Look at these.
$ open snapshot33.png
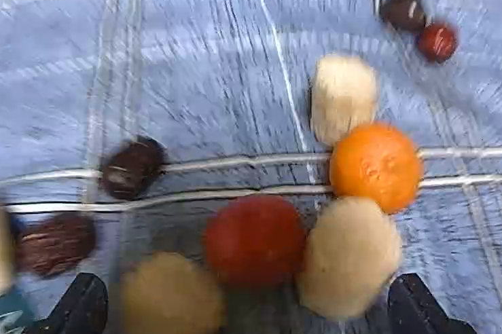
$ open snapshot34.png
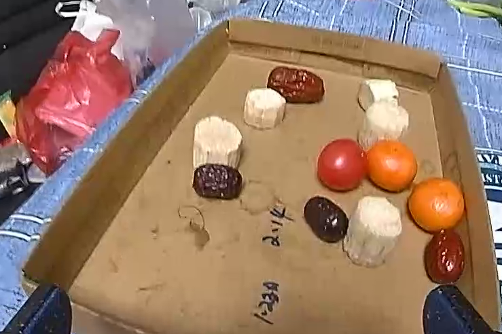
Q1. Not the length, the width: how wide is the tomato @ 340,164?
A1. roughly 2.9 centimetres

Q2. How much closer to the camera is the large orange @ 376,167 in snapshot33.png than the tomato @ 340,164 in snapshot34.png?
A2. 10.3 centimetres

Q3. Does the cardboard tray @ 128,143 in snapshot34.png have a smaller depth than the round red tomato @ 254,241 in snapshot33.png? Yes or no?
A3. no

